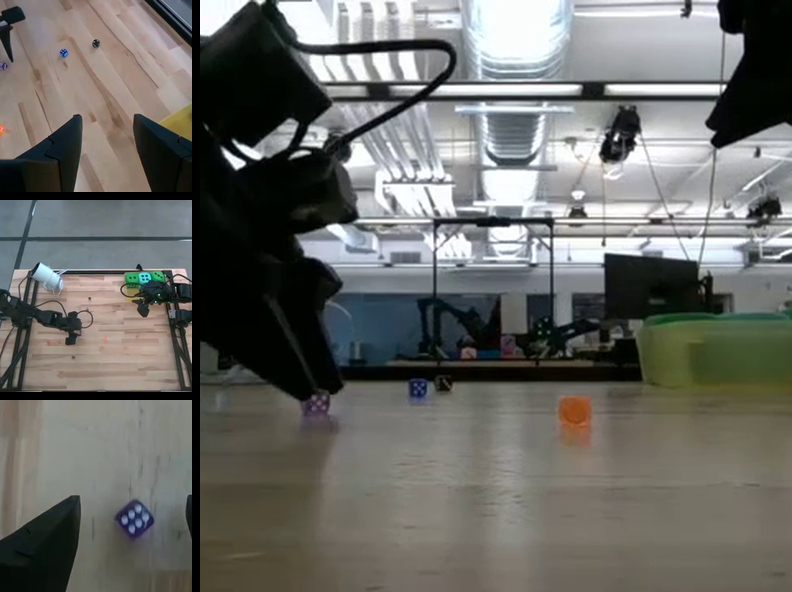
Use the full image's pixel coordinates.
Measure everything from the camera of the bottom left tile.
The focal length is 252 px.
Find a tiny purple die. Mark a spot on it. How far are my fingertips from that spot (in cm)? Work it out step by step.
Where the fingertips would meet: at (135, 504), depth ~ 11.0 cm
Tiny purple die: at (132, 521), depth ~ 11.2 cm
Forward = object depth - fingertip depth = 11.2 - 11.0 = 0.2 cm
Right of the fingertips ~ -0.1 cm
Down from the fingertips ~ 0.8 cm
Straight-line distance = sqrt(forward**2 + right**2 + down**2) = sqrt(0.2**2 + (-0.1)**2 + 0.8**2) = 0.8 cm
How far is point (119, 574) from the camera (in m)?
0.112
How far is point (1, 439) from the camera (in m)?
0.129
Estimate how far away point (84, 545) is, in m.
0.115
